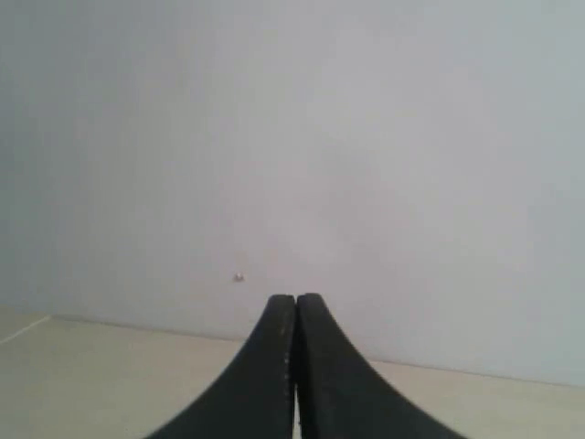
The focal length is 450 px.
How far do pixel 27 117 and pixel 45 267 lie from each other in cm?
30.4

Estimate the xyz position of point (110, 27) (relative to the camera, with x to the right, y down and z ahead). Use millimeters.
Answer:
(-274, -263, 688)

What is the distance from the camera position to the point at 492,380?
0.63 meters

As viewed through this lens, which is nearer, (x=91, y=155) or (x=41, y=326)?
(x=91, y=155)

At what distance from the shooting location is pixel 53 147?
805 mm

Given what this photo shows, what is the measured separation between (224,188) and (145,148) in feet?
0.49

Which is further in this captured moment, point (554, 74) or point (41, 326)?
point (41, 326)

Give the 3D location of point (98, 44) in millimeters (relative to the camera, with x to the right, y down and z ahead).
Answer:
(-299, -244, 705)

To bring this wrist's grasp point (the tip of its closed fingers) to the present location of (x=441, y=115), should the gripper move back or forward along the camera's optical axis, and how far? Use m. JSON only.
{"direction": "forward", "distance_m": 0.445}

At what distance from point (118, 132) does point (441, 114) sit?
50.6 centimetres

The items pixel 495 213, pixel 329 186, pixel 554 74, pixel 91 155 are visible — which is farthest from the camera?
pixel 91 155

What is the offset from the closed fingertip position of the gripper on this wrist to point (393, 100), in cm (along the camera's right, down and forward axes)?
(12.9, -16.4, 45.9)

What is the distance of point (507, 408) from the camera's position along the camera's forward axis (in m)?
0.57

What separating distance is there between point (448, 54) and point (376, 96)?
3.82 inches

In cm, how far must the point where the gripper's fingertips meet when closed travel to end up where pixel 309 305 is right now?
1.4

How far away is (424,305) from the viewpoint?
64.8 centimetres

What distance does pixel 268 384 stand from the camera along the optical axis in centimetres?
7.6

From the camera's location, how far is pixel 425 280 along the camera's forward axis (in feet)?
2.09

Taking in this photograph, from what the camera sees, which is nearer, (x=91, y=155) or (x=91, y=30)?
(x=91, y=30)

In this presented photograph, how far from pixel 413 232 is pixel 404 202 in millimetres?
45

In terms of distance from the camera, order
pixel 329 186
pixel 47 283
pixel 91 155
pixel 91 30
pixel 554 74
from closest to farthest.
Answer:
pixel 554 74 → pixel 329 186 → pixel 91 30 → pixel 91 155 → pixel 47 283

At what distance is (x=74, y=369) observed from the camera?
2.512 ft

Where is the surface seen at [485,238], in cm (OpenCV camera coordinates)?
(25.3, 4.7, 58.8)

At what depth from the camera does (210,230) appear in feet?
2.45

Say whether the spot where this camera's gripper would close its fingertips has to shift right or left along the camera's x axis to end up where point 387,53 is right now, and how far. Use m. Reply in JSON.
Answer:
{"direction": "right", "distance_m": 0.118}

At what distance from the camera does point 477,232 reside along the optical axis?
59.0cm

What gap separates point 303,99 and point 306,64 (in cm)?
4.6
